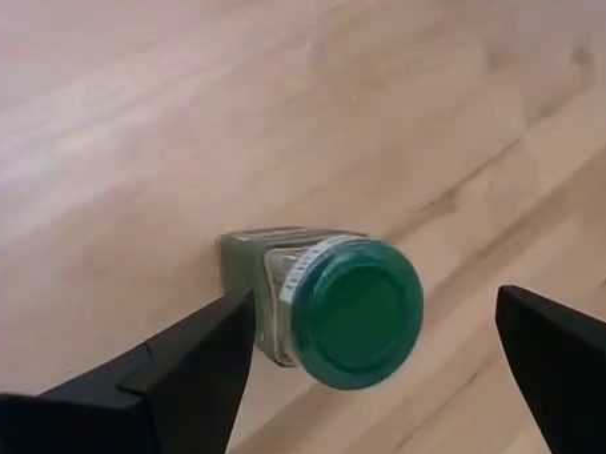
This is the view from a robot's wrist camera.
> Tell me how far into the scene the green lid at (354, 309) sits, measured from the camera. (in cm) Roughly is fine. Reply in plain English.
In this image, the depth of the green lid at (354, 309) is roughly 12 cm.
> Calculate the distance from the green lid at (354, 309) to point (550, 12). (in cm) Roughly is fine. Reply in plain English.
Straight-line distance, the green lid at (354, 309) to point (550, 12): 29 cm.
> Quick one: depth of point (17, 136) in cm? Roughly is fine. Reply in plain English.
In camera coordinates, point (17, 136) has a depth of 18 cm.
